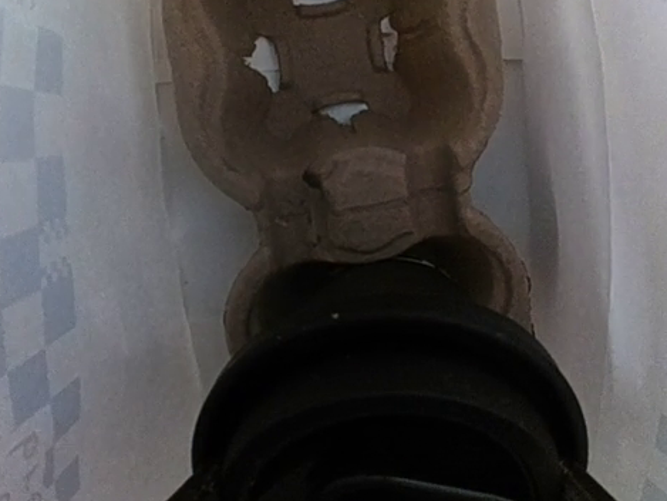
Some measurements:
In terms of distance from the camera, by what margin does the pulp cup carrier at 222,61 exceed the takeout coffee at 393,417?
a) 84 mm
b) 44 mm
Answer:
b)
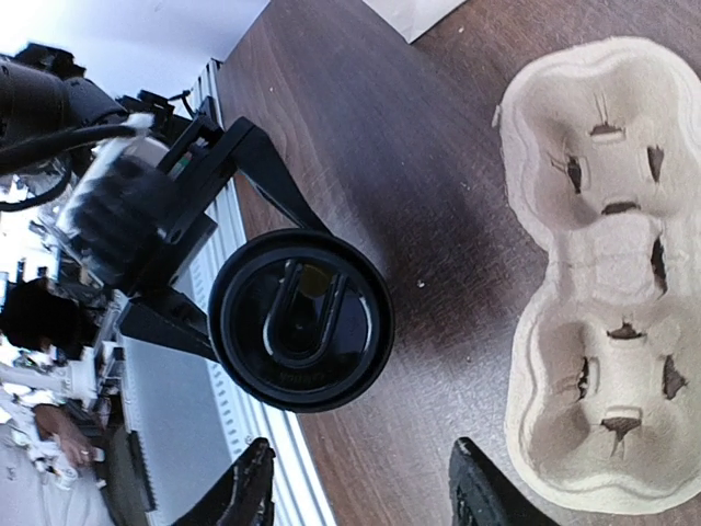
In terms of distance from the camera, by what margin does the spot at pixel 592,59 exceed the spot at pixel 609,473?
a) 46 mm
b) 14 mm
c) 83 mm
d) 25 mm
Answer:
d)
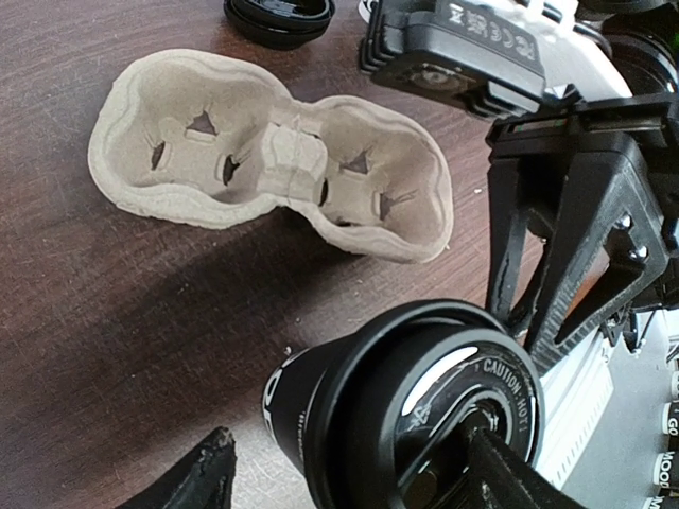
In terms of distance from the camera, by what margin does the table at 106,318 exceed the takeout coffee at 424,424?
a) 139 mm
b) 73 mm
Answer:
b)
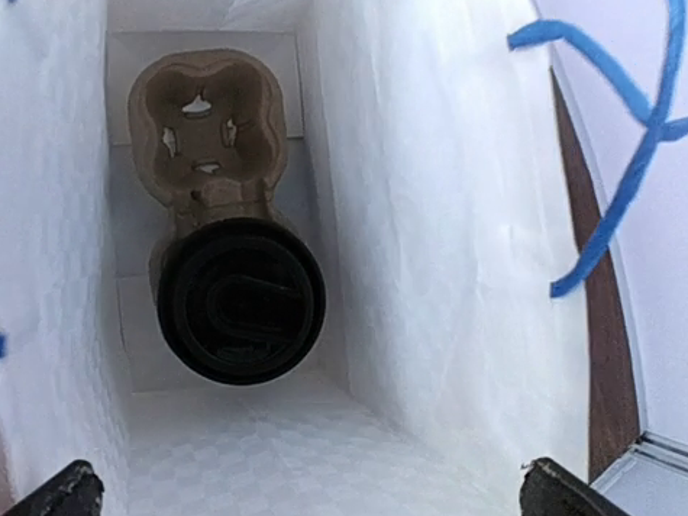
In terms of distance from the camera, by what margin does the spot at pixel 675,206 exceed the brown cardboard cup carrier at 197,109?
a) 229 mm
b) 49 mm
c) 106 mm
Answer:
c)
